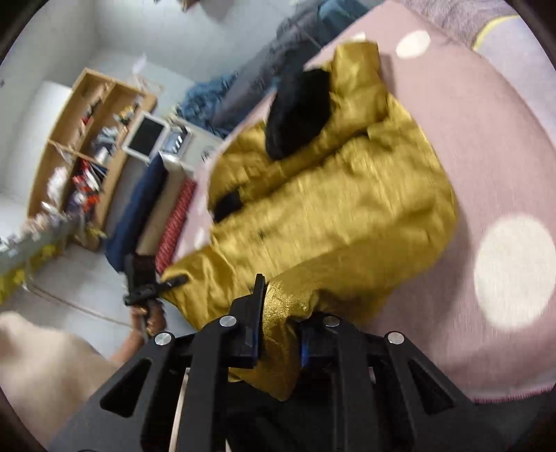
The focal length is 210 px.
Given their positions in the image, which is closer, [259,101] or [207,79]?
[259,101]

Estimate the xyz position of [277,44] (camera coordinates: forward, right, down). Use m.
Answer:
(0.716, -0.002, -0.836)

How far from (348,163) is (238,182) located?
9.40 inches

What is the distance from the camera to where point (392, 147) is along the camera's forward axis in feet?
0.527

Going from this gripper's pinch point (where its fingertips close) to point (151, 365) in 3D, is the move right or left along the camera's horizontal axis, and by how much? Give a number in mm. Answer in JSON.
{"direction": "left", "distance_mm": 46}

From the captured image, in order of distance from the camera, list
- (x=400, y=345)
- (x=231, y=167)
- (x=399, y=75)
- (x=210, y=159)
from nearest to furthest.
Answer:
(x=400, y=345) → (x=399, y=75) → (x=231, y=167) → (x=210, y=159)

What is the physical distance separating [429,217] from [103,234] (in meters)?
1.987

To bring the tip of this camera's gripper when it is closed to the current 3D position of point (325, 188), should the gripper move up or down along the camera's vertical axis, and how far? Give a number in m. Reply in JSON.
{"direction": "up", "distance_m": 0.079}

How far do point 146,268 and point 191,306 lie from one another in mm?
142

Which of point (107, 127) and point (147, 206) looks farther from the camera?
point (107, 127)

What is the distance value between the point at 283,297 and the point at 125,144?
5.797 ft

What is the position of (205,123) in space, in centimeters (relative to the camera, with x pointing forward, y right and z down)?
(175.8, -67.1, -96.2)

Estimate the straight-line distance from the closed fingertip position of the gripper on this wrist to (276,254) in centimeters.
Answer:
13.5

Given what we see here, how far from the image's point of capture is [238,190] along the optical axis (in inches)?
15.58

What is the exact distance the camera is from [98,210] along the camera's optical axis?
1.300 metres

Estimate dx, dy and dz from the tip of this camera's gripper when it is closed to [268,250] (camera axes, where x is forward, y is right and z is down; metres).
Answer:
(0.154, -0.013, -0.005)

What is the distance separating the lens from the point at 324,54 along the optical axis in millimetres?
408

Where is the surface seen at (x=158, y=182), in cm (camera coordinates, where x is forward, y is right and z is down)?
(83.1, -53.0, -19.9)

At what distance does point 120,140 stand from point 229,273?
172.2 cm

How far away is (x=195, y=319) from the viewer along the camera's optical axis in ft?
1.166

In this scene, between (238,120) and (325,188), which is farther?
(238,120)

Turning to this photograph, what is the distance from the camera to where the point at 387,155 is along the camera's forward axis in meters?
0.162

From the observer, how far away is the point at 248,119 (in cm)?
69.3

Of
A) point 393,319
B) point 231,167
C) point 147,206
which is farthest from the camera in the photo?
point 147,206

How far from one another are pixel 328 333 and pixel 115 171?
189.0cm

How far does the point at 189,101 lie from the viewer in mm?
1620

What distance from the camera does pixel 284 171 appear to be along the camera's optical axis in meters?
0.297
